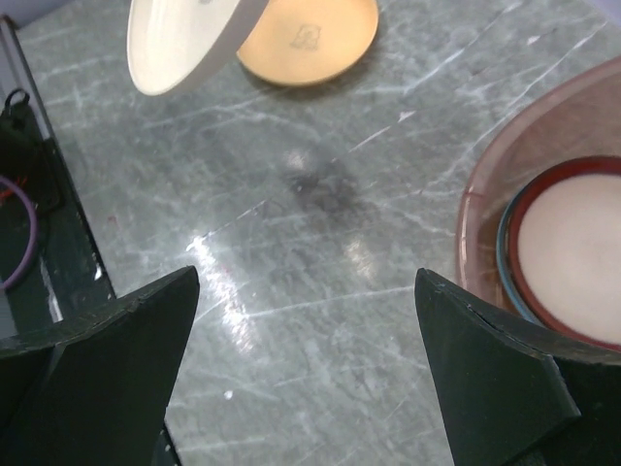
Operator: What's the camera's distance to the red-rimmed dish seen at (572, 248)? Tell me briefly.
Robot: It's roughly 36.7 centimeters from the lens.
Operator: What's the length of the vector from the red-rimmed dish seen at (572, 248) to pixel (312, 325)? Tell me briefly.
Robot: Looks like 27.2 centimeters.
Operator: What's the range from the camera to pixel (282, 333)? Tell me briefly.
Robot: Its depth is about 41.5 centimeters.
